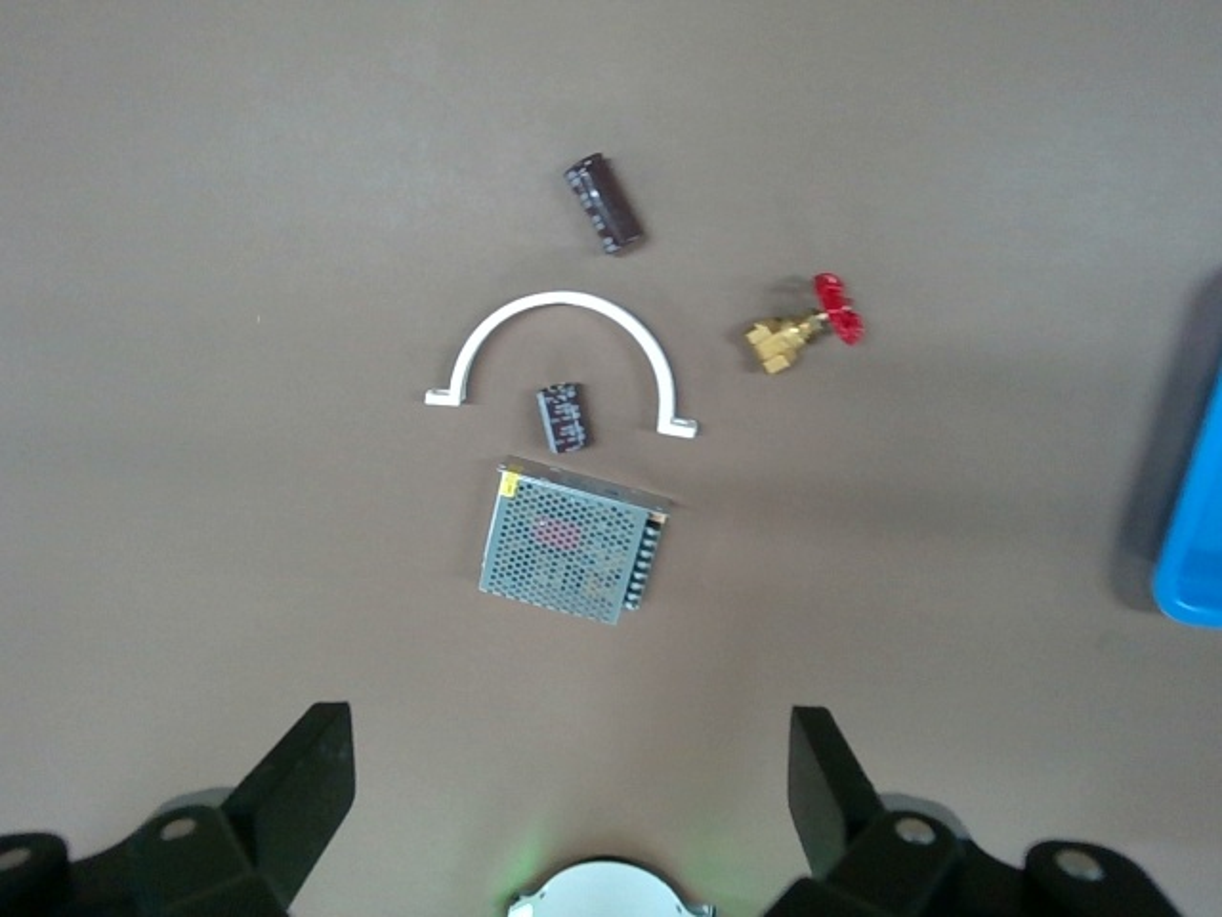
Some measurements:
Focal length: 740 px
Prompt: how wide is the grey meshed box at (569, 549), more than 0.2 m? True or false?
Response: false

Prompt: Work out how far the white curved clamp at (451, 396) is from the camera's viewpoint.
Response: 0.538 m

Prompt: Please report the distance between the lens and the grey meshed box at (569, 549).
Response: 0.557 m

